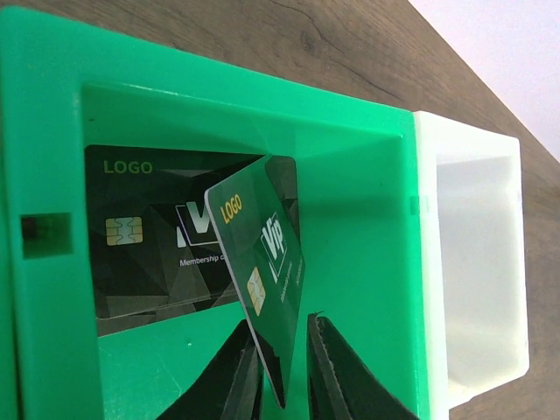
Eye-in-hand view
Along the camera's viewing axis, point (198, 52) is 157mm out.
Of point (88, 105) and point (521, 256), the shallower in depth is point (88, 105).
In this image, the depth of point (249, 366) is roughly 70mm.
